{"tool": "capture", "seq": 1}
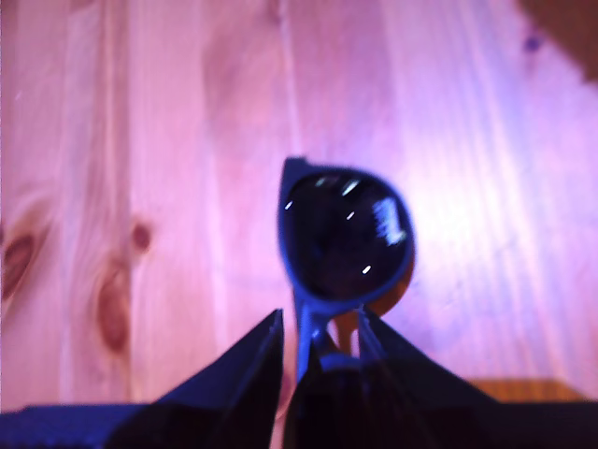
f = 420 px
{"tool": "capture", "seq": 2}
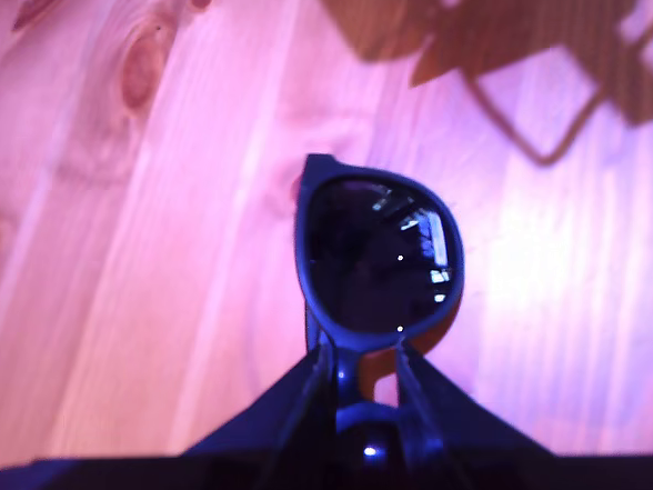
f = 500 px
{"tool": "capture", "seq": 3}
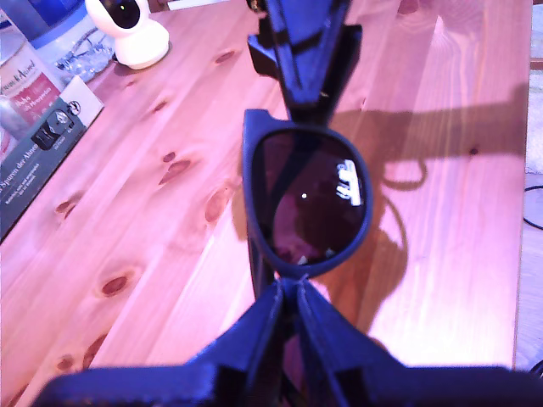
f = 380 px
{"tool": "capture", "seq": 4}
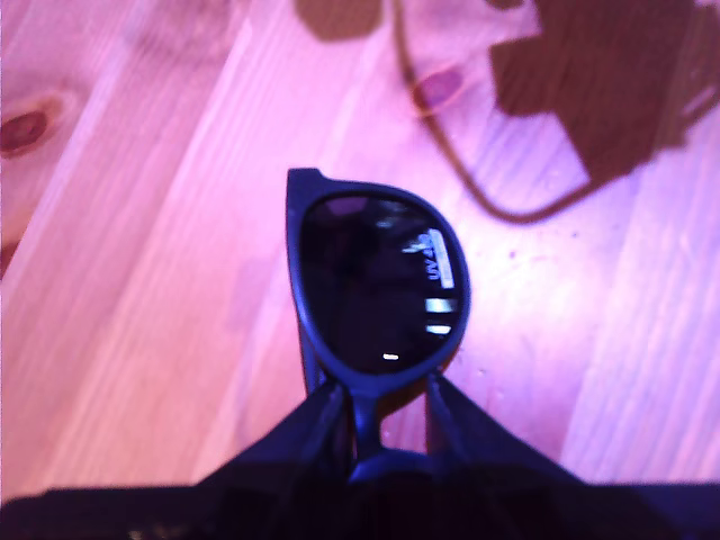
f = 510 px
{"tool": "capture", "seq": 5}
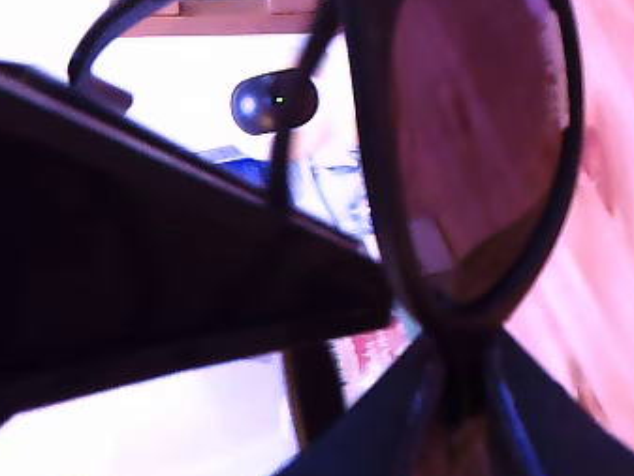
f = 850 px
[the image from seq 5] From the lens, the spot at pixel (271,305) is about 147 mm away.
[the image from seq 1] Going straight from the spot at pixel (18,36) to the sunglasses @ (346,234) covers 272 mm.
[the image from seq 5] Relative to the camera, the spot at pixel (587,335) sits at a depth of 396 mm.
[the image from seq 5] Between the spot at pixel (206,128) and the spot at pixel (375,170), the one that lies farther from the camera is the spot at pixel (206,128).
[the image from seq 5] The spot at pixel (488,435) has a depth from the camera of 118 mm.
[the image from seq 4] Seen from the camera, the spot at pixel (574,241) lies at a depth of 143 mm.
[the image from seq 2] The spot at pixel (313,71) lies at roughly 189 mm from the camera.
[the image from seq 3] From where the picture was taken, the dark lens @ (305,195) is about 138 mm away.
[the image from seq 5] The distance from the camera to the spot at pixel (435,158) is 122 mm.
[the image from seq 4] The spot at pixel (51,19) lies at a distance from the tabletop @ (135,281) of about 117 mm.
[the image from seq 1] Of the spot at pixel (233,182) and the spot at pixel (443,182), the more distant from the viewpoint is the spot at pixel (233,182).
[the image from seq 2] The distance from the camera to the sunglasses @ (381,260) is 134 mm.
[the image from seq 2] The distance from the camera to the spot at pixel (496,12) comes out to 173 mm.
